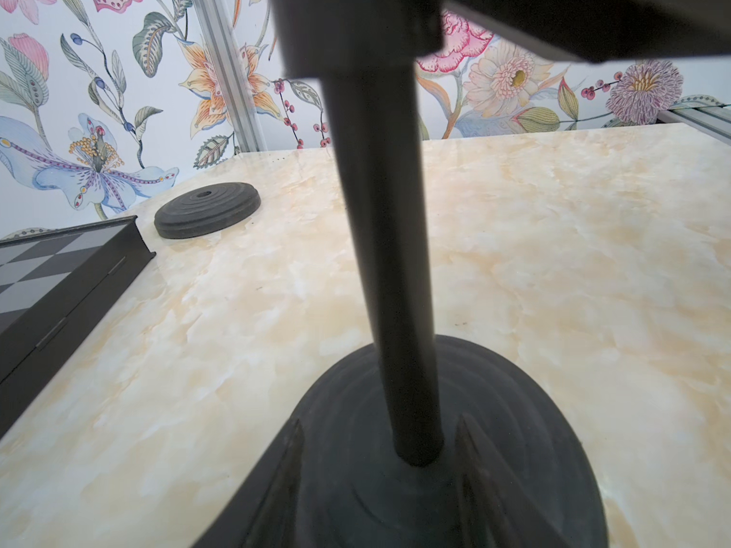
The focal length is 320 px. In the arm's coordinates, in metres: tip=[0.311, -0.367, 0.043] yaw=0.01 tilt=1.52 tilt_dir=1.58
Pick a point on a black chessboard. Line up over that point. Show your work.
Black chessboard: pixel (13, 291)
Where the gripper would land: (396, 507)
Offset right in the image ≈ -0.232 m
Offset up in the image ≈ 0.108 m
Image right, in the arm's axes = (cos(yaw), sin(yaw)) = (cos(0.01), sin(0.01)) = (1.000, 0.010)
Image up, in the arm's axes = (-sin(yaw), cos(yaw)) = (-0.010, 1.000)
Move = offset right × image right + offset up × image up = -0.232 × (1.000, 0.010) + 0.108 × (-0.010, 1.000) = (-0.233, 0.106) m
Target = tip + move = (0.311, -0.367) + (-0.233, 0.106) = (0.078, -0.261) m
Distance to move = √((-0.233)² + 0.106²) = 0.256 m
Lined up to begin with (within 0.02 m)? 0.256 ≥ 0.02, so no
